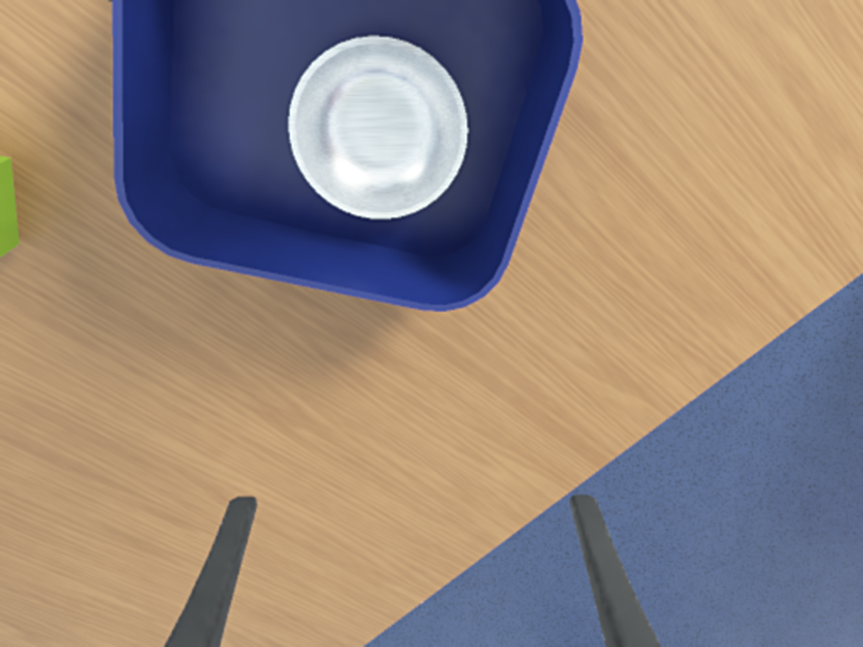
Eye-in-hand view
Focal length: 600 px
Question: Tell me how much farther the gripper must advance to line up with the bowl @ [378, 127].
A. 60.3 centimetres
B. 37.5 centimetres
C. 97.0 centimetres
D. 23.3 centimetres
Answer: D

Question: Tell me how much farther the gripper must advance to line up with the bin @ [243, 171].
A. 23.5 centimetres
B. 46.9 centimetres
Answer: A

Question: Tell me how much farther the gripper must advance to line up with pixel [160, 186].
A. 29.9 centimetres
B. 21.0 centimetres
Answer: B

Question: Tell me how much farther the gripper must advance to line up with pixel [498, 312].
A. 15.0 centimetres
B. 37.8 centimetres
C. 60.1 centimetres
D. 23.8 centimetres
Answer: D

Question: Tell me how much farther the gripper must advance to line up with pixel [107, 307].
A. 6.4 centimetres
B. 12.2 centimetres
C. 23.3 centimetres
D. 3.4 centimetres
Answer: C

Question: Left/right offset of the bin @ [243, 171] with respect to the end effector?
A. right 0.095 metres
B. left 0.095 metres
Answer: B

